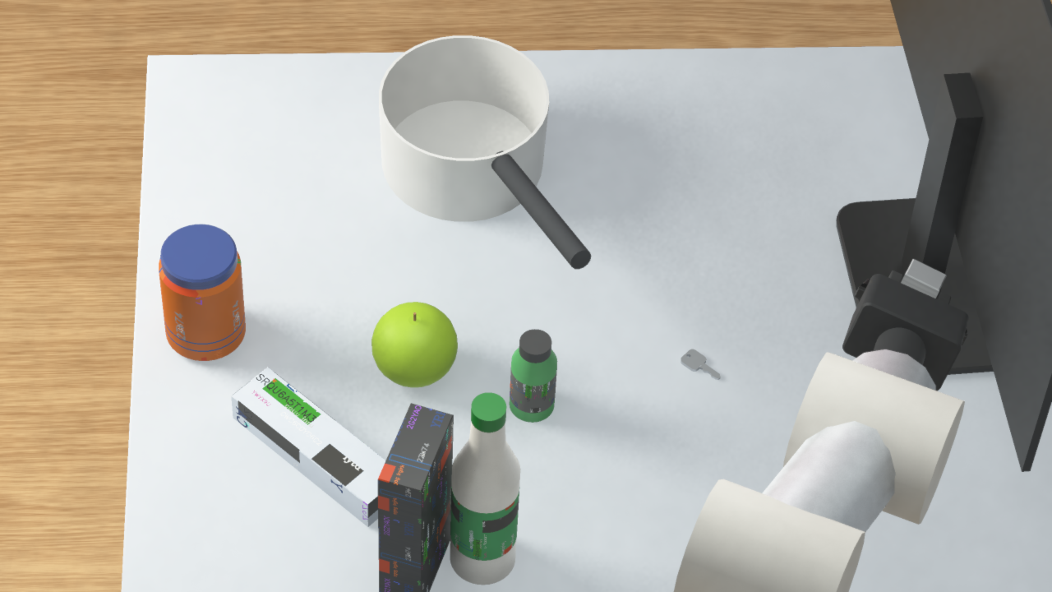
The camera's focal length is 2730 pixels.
Question: Looking at this photo, is the pot seen at <469, 135> or the bottle seen at <485, 497> farther from where the picture was taken?
Answer: the pot

Question: What distance separates the box seen at <311, 442> from the camera in centimeters?
Answer: around 252 cm

Question: How far apart are the monitor seen at <978, 192> and the box seen at <311, 442> in real space, point to point in centimeters?
Answer: around 66 cm

Question: Determine whether pixel <748, 27> is positioned farther from the camera than the monitor seen at <978, 192>.
Answer: yep

Question: Determine whether pixel <518, 167> is positioned at a distance of less than 600 cm from the camera.
Answer: yep

Question: For this image, determine the depth of pixel <764, 326>. Report lengths in centimeters.
Answer: around 267 cm

